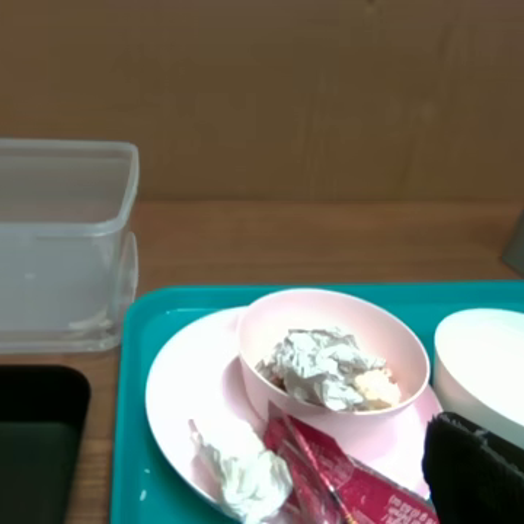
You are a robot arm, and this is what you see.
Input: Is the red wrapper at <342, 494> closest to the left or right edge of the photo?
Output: right
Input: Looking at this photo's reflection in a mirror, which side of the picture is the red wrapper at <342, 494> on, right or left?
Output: left
